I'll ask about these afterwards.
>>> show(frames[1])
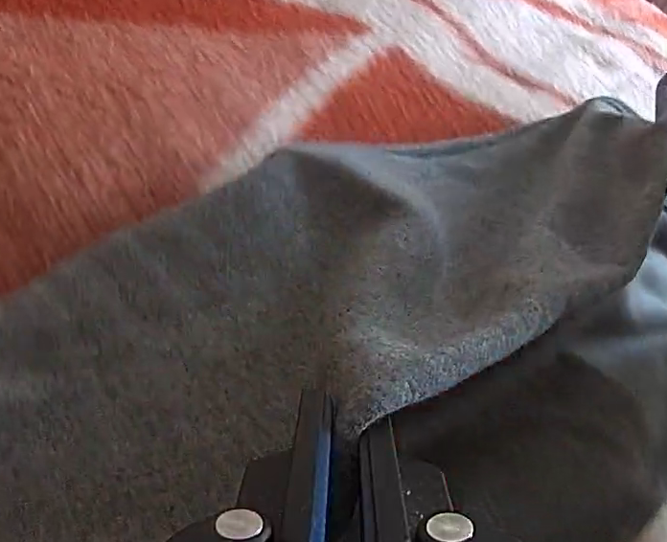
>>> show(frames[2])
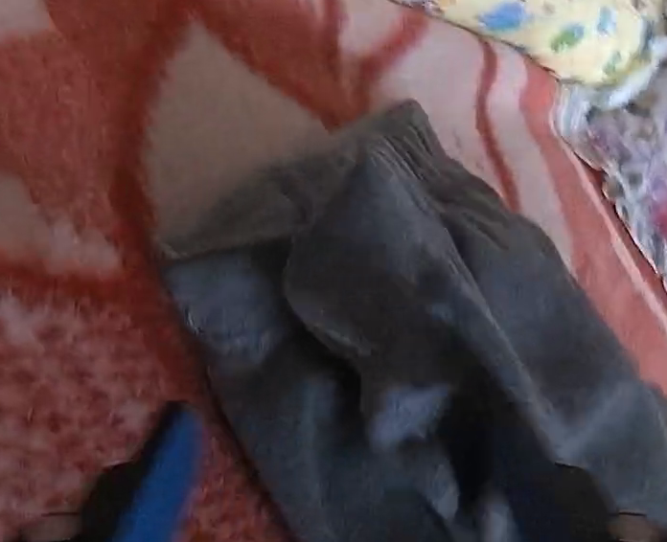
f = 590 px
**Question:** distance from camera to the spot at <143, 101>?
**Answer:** 19.4 cm.

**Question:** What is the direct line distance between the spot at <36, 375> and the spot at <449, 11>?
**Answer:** 29.5 cm.

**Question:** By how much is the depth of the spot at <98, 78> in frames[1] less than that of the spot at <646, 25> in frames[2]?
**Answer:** 15.0 cm.

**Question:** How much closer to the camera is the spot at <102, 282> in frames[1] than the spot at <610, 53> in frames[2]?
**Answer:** 21.3 cm.

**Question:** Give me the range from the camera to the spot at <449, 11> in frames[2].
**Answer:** 32.1 cm.

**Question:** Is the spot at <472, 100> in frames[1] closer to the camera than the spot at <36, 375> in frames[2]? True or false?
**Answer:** False.

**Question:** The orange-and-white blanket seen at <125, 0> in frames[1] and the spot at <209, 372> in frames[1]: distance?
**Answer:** 25.1 cm.

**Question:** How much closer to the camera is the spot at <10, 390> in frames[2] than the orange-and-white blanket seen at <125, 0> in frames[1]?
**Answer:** 17.8 cm.

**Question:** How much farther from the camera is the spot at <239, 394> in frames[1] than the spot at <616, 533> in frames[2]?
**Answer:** 11.6 cm.

